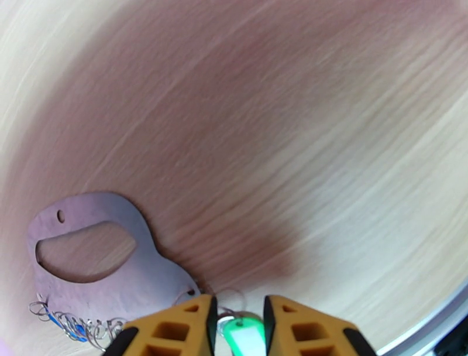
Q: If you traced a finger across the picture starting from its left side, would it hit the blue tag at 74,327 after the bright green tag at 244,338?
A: no
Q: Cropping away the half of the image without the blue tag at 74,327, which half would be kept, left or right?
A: left
